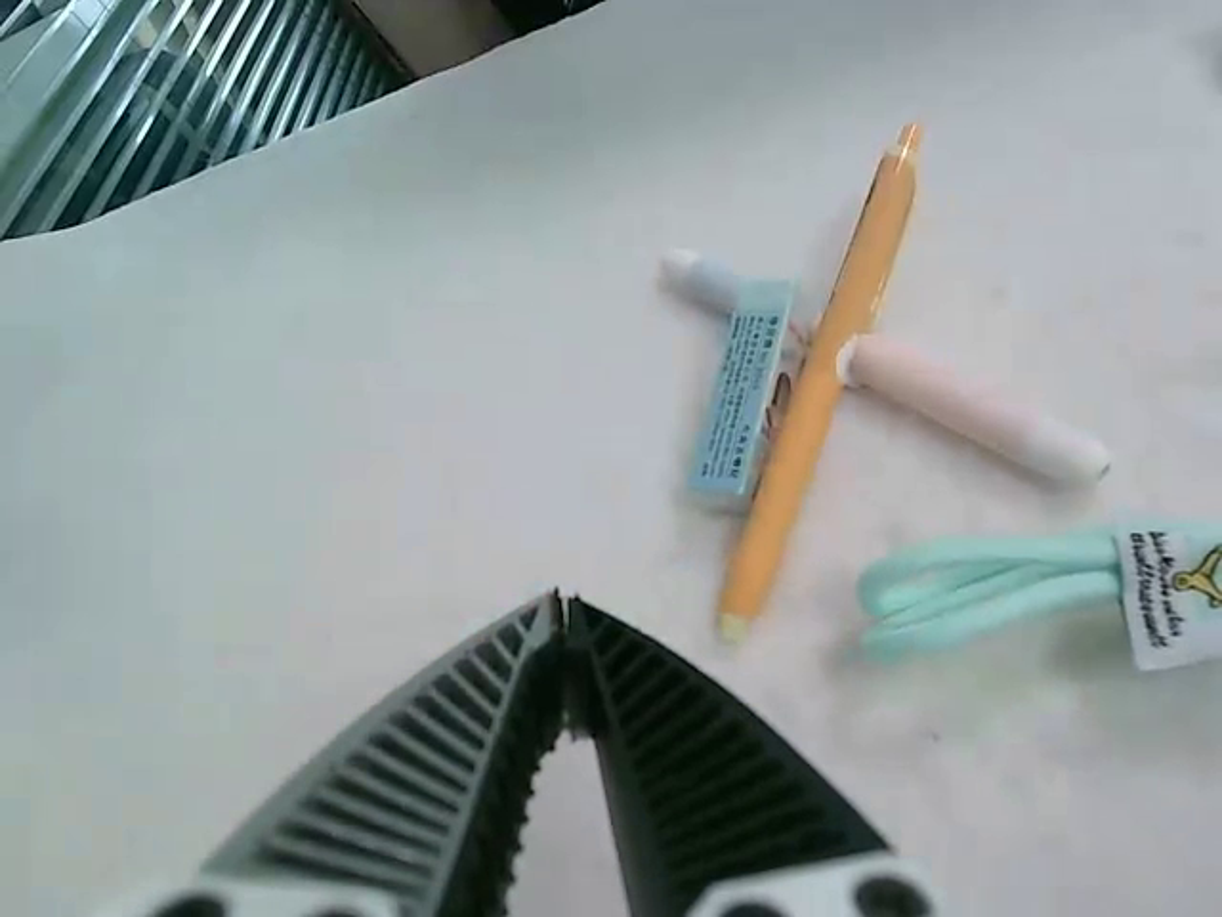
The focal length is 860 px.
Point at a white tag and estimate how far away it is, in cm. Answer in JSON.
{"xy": [1169, 568], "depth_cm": 13.8}
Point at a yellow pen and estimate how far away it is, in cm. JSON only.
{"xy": [871, 253], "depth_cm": 21.7}
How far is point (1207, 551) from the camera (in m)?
0.137
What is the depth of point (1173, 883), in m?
0.136
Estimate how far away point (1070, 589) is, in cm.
14.5
